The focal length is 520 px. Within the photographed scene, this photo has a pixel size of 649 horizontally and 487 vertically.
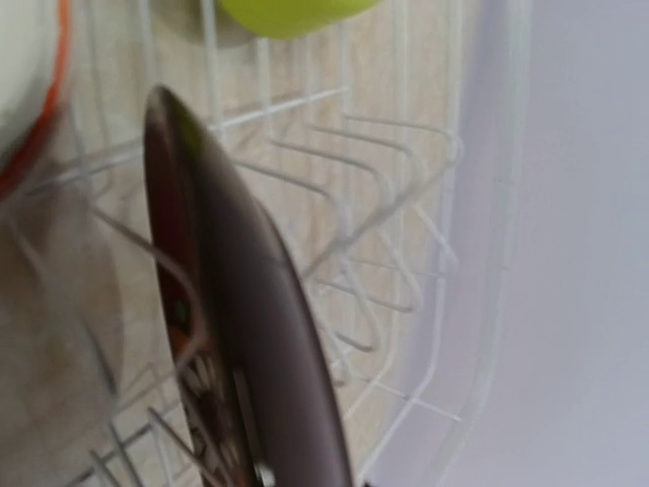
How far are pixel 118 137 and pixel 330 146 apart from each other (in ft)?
0.508

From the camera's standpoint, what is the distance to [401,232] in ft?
1.438

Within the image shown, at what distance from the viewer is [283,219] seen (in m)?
0.294

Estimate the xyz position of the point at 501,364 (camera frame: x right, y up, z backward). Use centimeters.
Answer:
(18.1, -12.0, -49.2)

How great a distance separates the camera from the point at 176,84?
0.208 meters

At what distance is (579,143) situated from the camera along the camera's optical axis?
475 millimetres

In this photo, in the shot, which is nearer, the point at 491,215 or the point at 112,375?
the point at 112,375

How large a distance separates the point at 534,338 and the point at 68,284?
43.1cm

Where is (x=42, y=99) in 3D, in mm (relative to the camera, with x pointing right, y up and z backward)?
(-94, 49, -159)

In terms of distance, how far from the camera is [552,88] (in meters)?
0.493

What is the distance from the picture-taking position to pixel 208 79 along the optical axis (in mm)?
222

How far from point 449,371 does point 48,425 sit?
0.416 m

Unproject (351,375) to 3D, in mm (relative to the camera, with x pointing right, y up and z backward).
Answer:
(25, -105, -403)

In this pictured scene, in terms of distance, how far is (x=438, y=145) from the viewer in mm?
478

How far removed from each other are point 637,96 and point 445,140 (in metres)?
0.198

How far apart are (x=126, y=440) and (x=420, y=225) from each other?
1.084ft

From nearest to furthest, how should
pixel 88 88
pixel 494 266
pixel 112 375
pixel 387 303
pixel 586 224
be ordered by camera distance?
pixel 88 88 < pixel 112 375 < pixel 387 303 < pixel 586 224 < pixel 494 266

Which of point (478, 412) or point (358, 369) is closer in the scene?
point (358, 369)

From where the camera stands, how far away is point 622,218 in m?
0.448

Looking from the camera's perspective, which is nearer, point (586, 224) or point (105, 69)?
point (105, 69)

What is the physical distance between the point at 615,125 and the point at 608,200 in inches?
2.97

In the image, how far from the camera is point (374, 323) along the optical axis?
42.9 cm

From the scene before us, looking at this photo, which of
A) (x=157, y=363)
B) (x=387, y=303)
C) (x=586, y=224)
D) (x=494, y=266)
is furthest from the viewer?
(x=494, y=266)
